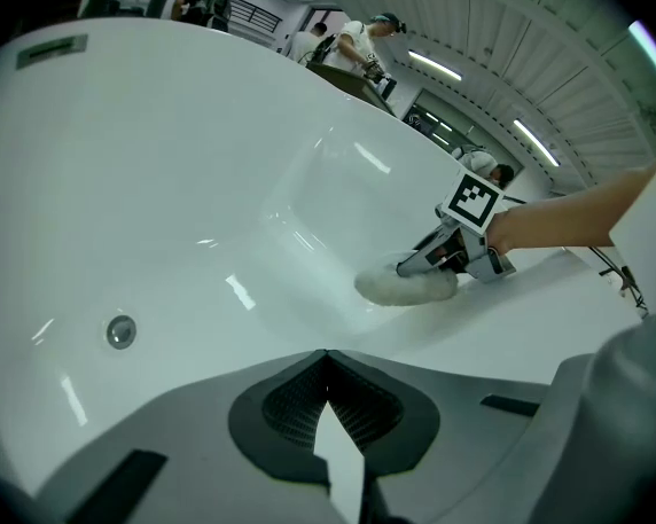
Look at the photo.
The z-distance from the camera to the point at (243, 195) is 430 mm.
From the viewpoint of this photo, the point at (240, 186) is 404 mm away.
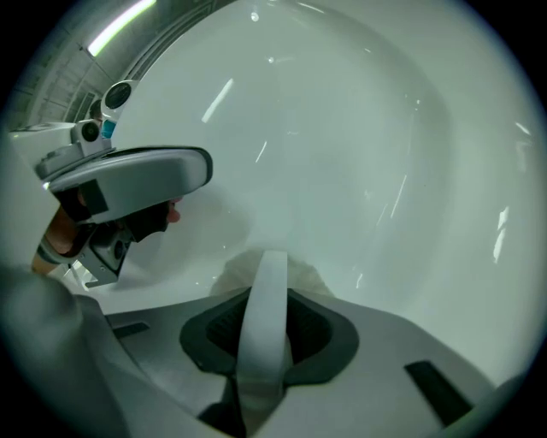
The z-distance from the camera to the point at (289, 104) is 135 mm.
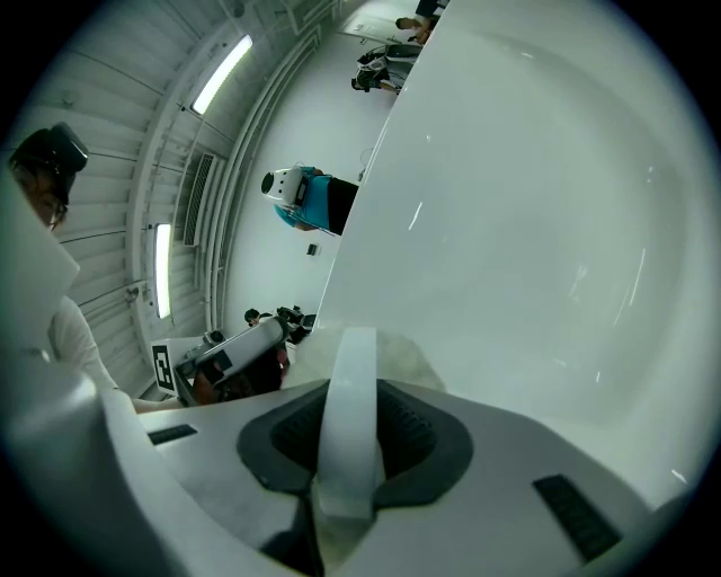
The z-distance from the camera to the point at (292, 187) is 1150 mm.
